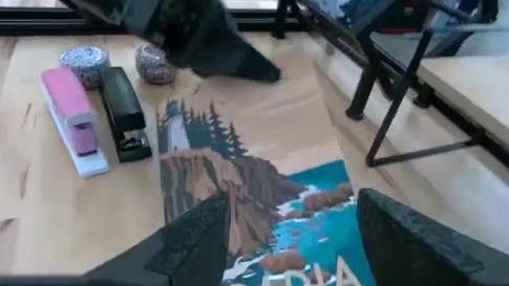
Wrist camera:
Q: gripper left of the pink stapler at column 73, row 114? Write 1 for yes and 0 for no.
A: 0
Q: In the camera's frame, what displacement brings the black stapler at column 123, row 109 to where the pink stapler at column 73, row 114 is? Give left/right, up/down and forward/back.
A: left: 1.1 inches, then down: 0.4 inches, then back: 1.7 inches
